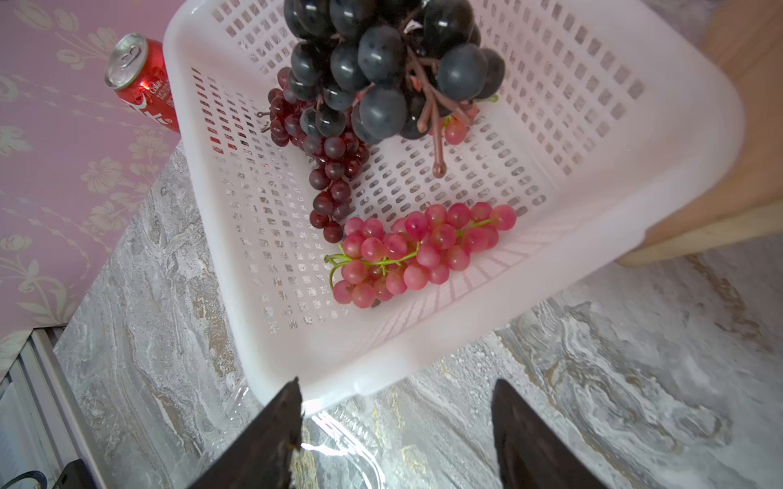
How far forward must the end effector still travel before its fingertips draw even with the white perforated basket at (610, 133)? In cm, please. about 10.7 centimeters
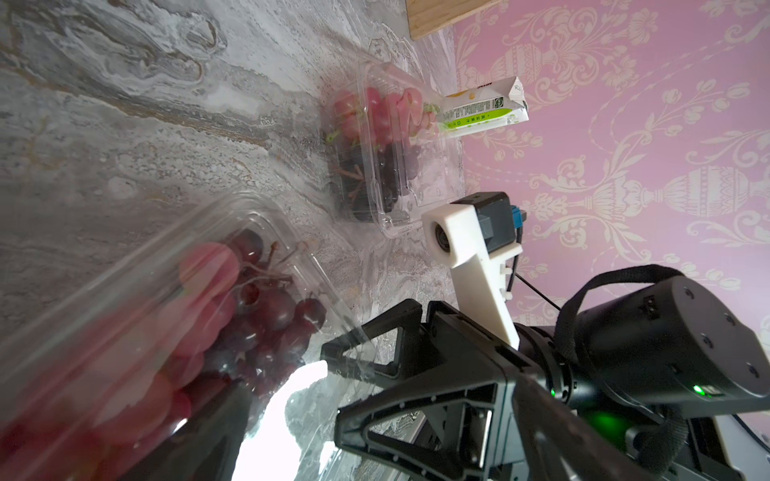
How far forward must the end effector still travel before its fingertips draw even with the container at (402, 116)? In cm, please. about 19.6 centimeters
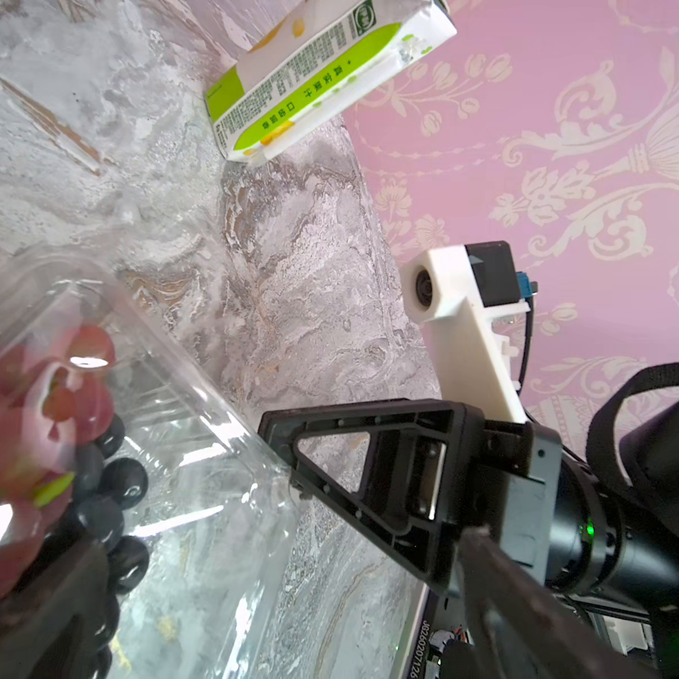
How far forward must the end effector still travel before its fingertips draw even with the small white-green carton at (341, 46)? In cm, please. about 16.9 centimeters
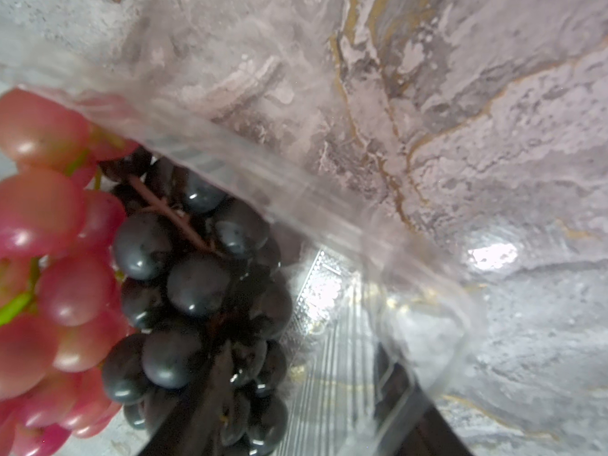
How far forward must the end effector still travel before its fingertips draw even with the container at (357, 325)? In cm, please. about 2.3 centimeters
